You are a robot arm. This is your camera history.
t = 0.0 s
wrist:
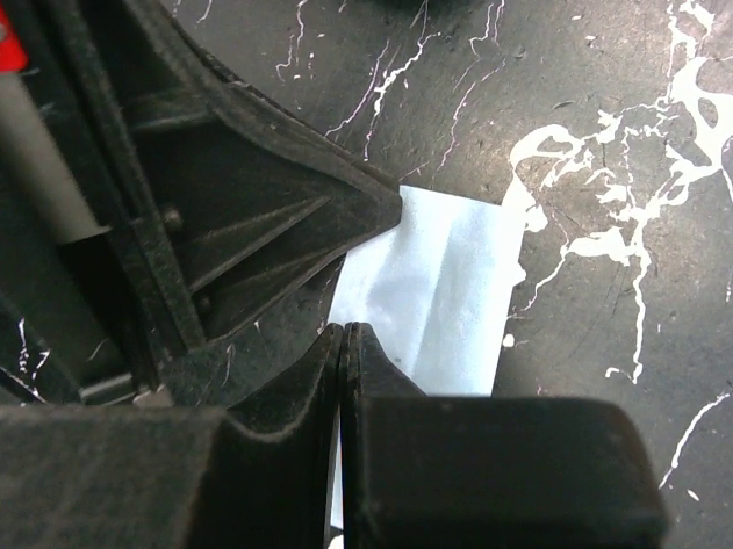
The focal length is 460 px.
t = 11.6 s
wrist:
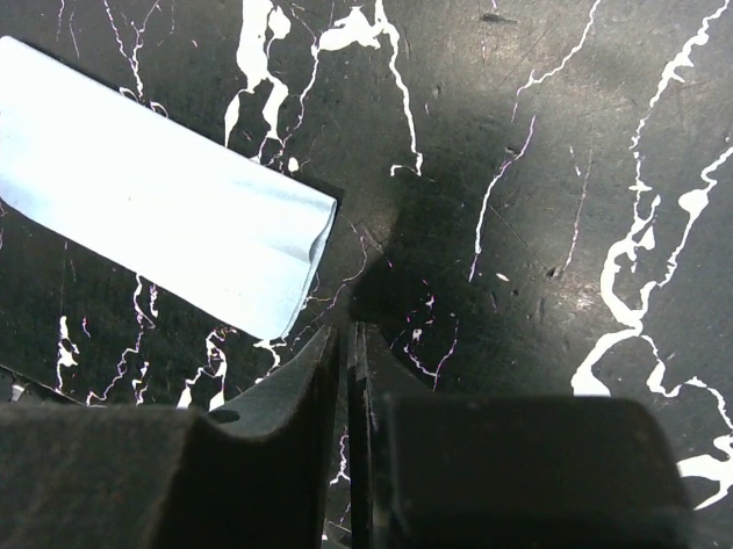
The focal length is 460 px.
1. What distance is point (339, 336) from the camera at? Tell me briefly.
Somewhere near 17.1 cm.
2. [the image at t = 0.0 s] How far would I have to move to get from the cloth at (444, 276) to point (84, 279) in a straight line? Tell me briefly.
About 11.3 cm, straight-line.
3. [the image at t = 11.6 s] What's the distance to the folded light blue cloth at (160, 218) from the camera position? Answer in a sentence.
It's about 17.4 cm away.
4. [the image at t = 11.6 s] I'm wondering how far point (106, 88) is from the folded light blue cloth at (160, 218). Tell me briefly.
4.9 cm
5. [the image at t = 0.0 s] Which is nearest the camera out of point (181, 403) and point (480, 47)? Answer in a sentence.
Point (480, 47) is in front.
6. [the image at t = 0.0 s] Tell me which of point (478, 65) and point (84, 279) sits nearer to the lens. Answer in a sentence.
That's point (84, 279).
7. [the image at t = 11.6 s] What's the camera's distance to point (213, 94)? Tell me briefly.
Roughly 15.6 cm.
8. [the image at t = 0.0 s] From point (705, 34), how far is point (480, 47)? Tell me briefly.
Straight line: 6.7 cm.
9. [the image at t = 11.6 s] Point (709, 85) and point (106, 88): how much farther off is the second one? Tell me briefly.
About 4.4 cm.
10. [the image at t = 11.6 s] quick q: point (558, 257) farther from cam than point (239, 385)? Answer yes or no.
No.
